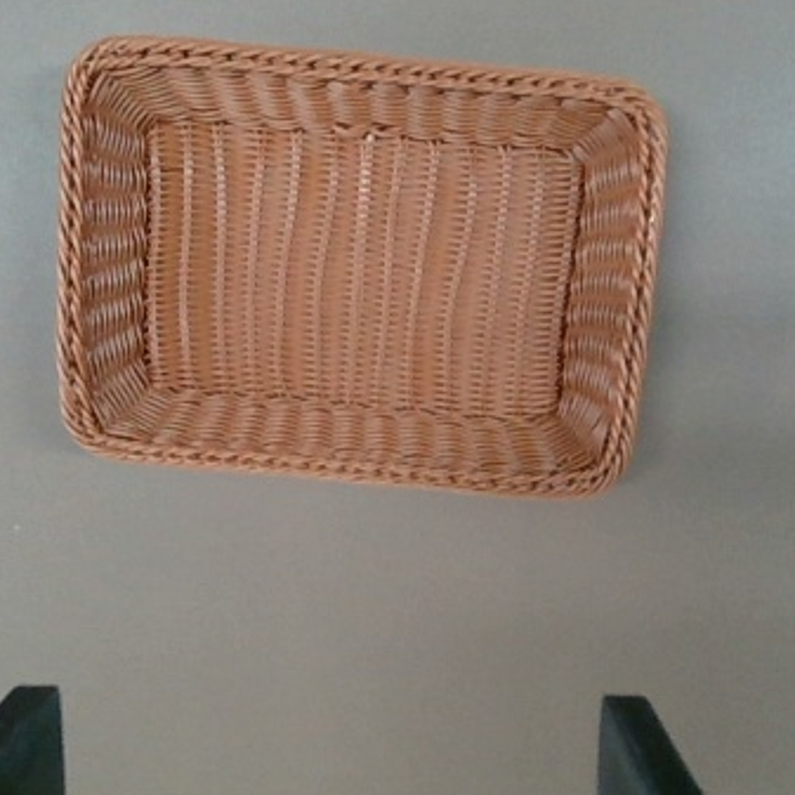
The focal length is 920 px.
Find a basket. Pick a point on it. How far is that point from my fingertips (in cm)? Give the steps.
Where the fingertips would meet: at (332, 745), depth: about 16.4 cm
Basket: at (347, 265), depth: about 58.7 cm
Ahead = object depth - fingertip depth = 58.7 - 16.4 = 42.3 cm
Right of the fingertips: about -1.6 cm
Down from the fingertips: about -14.8 cm
Distance = sqrt(ahead^2 + right^2 + down^2) = sqrt(42.3^2 + (-1.6)^2 + (-14.8)^2) = 44.8 cm
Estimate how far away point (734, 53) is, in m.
0.566
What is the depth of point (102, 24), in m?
0.566
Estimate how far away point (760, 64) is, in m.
0.567
